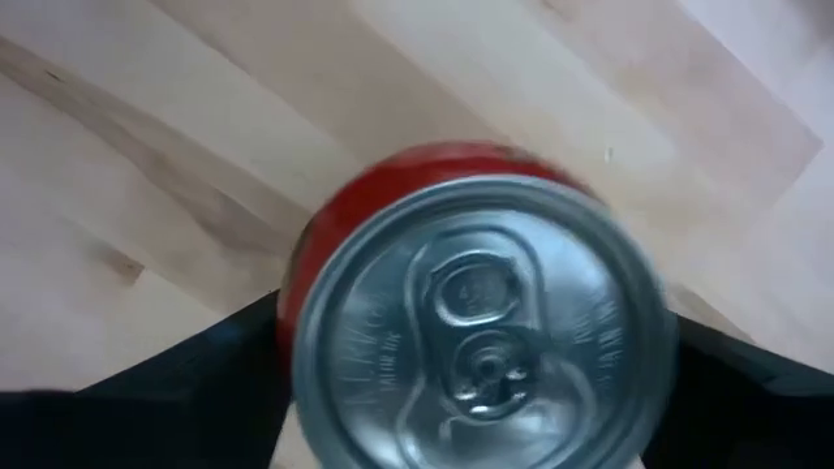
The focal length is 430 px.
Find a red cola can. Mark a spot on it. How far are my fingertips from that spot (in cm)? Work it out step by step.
Where the fingertips would meet: at (454, 302), depth ≈ 10.9 cm
Red cola can: at (476, 321), depth ≈ 6.9 cm
Ahead = object depth - fingertip depth = 6.9 - 10.9 = -4.0 cm
Right of the fingertips ≈ 0.0 cm
Down from the fingertips ≈ -0.4 cm
Distance = √(ahead² + right² + down²) = √((-4.0)² + 0.0² + (-0.4)²) = 4.0 cm
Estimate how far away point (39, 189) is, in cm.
16.5
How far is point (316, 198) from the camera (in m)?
0.173
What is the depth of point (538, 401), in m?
0.071
